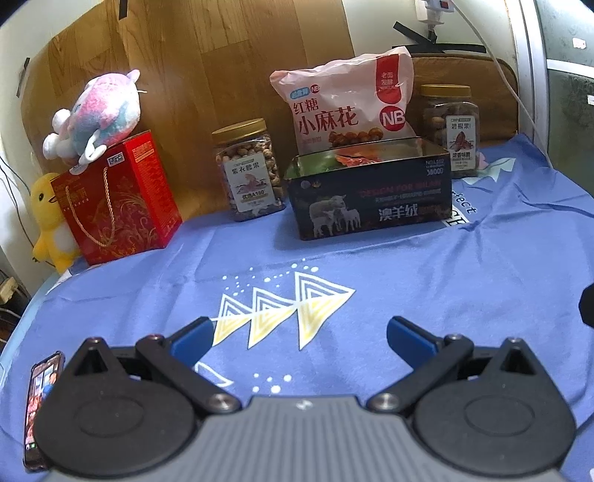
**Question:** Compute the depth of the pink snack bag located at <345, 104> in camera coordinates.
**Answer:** 14.5 in

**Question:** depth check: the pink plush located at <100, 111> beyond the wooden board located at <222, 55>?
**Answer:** nope

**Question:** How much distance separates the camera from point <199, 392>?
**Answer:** 2.4 in

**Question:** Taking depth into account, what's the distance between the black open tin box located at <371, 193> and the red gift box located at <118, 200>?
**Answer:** 14.7 in

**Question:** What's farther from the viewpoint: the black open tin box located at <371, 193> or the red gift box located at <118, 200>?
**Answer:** the red gift box

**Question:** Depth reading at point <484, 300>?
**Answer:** 7.7 in

